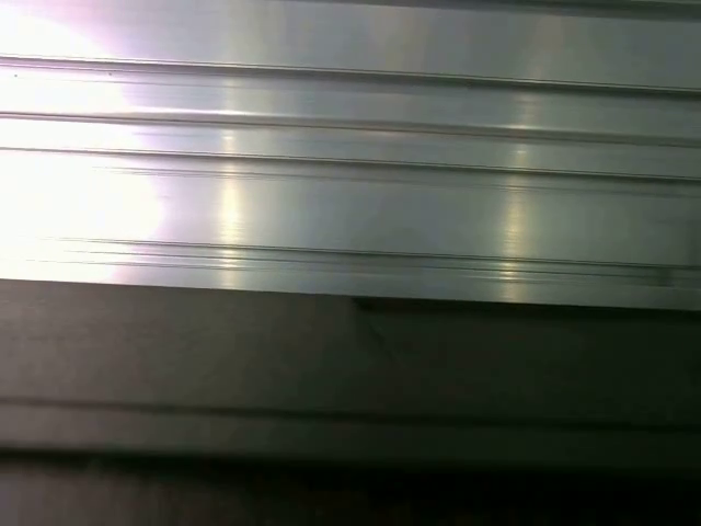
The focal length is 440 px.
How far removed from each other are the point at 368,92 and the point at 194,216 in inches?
3.84

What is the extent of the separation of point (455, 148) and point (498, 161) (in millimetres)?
20

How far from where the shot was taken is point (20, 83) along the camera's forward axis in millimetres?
193

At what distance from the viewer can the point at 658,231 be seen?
0.20m

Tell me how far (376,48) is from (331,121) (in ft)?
0.12

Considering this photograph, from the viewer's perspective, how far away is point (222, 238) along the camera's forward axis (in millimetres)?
204

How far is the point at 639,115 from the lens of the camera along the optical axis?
0.628 feet

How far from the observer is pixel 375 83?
192 millimetres

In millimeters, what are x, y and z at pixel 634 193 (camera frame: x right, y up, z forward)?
(133, 35, 200)

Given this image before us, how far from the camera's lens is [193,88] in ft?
0.63

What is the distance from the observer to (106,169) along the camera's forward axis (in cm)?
19.8

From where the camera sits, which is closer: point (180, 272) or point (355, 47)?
point (355, 47)

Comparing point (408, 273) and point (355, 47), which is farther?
point (408, 273)

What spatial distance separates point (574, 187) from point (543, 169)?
0.02 m

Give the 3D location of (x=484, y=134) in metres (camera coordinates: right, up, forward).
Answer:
(0.061, 0.060, 0.193)

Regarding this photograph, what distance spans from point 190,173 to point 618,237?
0.667 feet

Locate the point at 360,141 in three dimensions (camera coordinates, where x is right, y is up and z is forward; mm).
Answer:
(5, 57, 194)

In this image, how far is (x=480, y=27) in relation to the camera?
190mm

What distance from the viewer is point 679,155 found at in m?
0.20

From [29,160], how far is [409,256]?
0.601 feet
